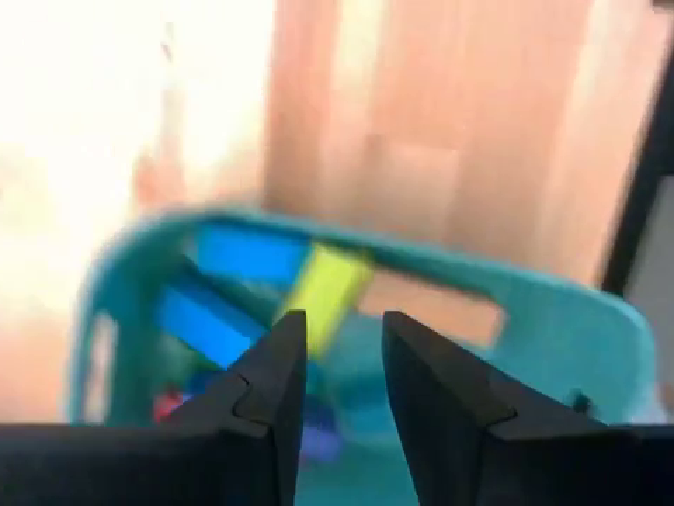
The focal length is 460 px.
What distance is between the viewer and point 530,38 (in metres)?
0.215

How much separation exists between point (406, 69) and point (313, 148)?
2.14 inches

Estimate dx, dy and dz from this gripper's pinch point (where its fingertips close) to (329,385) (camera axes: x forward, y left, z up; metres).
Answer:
(0.131, 0.005, -0.050)

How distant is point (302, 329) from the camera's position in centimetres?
9.3

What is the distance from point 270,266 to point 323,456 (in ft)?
0.323

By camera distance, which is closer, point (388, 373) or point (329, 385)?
point (388, 373)

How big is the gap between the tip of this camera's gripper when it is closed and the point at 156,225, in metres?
0.079

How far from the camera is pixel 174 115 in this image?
0.645 feet

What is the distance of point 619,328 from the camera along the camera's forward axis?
7.01 inches

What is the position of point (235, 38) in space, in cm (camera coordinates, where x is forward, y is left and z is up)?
(19.2, 4.4, 9.2)

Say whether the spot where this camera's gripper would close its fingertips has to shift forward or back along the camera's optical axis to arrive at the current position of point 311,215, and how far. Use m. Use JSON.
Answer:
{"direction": "forward", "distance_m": 0.113}

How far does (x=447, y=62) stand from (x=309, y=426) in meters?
0.180

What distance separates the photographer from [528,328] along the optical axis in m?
0.231

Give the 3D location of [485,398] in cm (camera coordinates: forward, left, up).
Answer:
(6.6, -2.1, -2.1)

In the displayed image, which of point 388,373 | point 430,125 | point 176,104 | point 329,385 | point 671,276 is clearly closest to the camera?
point 388,373

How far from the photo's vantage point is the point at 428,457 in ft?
0.256

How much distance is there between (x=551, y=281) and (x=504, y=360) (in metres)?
0.075

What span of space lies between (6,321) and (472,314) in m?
0.236

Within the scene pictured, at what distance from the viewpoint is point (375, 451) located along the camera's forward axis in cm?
25.1

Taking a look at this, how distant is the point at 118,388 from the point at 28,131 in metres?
0.118

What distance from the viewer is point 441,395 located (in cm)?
7.2

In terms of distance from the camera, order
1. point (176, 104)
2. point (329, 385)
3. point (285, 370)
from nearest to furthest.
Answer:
point (285, 370)
point (176, 104)
point (329, 385)

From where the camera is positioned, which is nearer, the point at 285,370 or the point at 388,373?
the point at 285,370

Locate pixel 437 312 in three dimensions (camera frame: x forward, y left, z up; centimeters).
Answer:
(24.1, -5.2, -3.1)

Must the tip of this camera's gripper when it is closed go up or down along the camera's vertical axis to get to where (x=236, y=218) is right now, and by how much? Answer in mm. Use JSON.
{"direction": "up", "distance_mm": 34}

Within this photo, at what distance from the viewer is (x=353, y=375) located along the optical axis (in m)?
0.244

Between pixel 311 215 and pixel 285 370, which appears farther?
pixel 311 215
